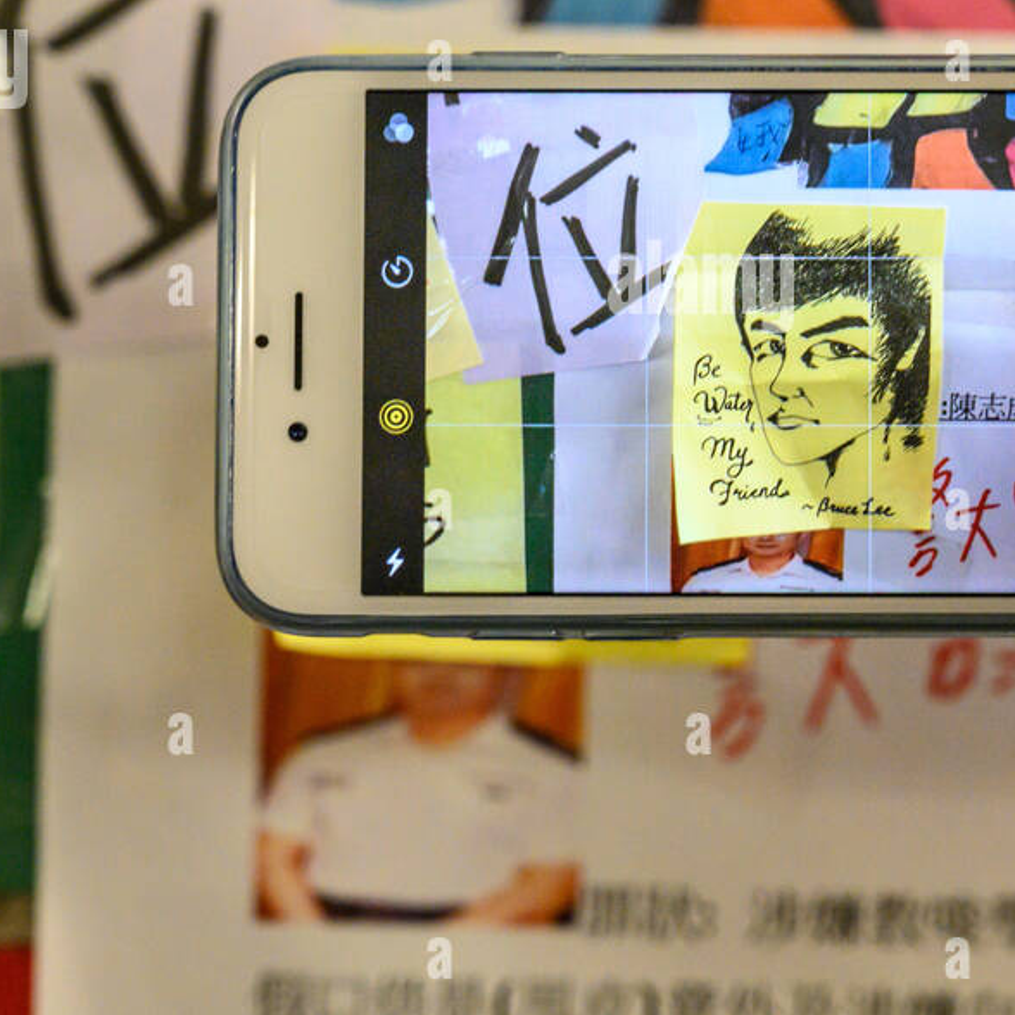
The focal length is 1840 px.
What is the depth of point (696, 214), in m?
0.222
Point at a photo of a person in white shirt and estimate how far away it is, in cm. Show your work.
Pixel: (423, 812)
Endpoints: (258, 846), (573, 782)
Apparent size = sqrt((573 - 258)**2 + (846 - 782)**2) = 321 px
Physical size ~ 4.7 cm
Distance from the camera = focal length * physical size / apparent size = 1840 * 4.7 / 321 = 26.9 cm
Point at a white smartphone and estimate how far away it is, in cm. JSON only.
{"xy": [775, 349], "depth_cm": 21.9}
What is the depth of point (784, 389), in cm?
21.9
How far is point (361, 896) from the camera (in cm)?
27.1
